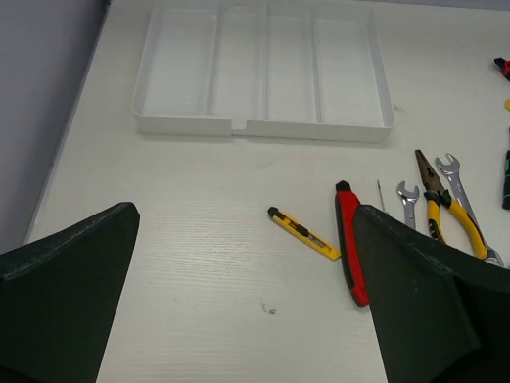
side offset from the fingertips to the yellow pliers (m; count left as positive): -0.236
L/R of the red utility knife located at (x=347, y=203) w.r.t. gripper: right
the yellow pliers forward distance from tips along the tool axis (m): 0.205
